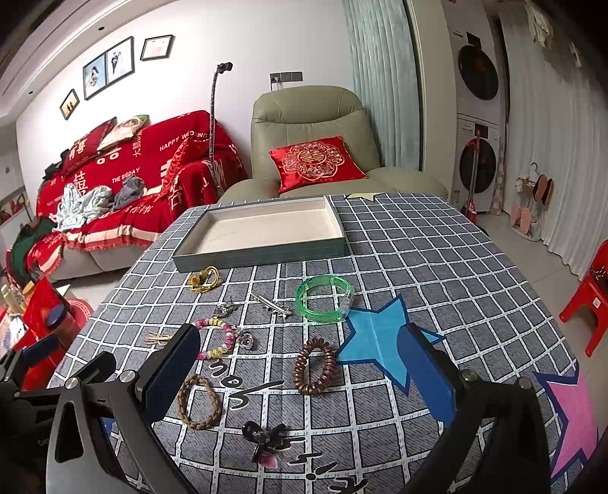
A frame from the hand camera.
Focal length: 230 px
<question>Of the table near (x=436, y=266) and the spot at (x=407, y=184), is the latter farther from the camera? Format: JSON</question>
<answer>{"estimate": true}</answer>
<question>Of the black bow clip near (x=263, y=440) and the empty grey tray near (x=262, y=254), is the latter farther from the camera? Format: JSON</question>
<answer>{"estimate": true}</answer>
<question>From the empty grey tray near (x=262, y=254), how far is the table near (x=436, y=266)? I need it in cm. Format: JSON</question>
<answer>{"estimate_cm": 27.8}</answer>
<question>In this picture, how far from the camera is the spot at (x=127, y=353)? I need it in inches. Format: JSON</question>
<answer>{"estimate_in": 9.2}</answer>
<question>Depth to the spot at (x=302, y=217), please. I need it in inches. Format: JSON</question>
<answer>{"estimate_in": 20.0}</answer>
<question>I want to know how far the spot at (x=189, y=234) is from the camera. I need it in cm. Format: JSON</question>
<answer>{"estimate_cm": 43.4}</answer>
